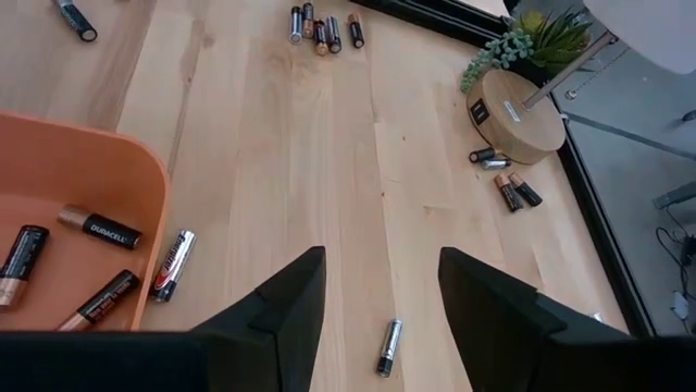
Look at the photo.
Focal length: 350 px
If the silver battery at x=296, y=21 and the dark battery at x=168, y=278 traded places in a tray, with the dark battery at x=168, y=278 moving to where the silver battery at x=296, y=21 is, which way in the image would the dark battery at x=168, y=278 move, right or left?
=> right
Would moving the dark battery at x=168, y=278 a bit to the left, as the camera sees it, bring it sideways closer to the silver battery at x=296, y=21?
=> no
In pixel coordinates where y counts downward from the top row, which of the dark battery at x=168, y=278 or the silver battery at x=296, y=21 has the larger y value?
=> the dark battery
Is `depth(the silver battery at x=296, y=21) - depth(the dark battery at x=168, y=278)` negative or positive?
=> positive
